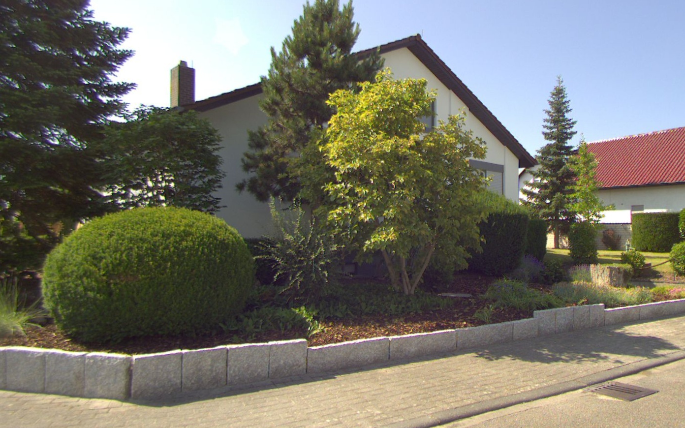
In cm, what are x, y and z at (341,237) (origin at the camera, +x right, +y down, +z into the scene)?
(0, 34, 725)

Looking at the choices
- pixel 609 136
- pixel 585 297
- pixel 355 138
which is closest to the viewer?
pixel 355 138

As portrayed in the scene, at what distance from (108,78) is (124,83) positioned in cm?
46

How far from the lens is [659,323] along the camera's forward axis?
7.15 metres

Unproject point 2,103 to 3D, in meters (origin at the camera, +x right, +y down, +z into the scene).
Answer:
(-5.74, -1.81, 8.96)

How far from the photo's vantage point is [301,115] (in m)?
9.78

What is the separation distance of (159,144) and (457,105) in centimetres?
481

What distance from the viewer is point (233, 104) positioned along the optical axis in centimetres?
1273

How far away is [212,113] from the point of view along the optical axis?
12.4m

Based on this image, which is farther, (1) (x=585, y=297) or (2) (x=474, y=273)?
(2) (x=474, y=273)

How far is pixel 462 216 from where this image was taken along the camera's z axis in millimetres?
7145

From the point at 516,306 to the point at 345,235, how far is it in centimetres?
292

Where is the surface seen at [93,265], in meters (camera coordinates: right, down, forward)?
(-2.64, 0.53, 5.51)

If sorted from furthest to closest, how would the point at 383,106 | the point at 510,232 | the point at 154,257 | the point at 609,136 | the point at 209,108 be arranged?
1. the point at 609,136
2. the point at 209,108
3. the point at 510,232
4. the point at 383,106
5. the point at 154,257

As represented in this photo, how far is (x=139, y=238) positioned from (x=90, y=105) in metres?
6.19

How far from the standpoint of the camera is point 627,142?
32.9 meters

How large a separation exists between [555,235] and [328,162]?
84.0ft

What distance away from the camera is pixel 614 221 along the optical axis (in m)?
27.2

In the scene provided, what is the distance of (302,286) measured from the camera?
24.1 ft

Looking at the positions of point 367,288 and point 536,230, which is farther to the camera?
point 536,230

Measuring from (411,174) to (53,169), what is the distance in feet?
21.6

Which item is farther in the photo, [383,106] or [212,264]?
[383,106]

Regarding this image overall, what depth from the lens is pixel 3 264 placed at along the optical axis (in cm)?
943
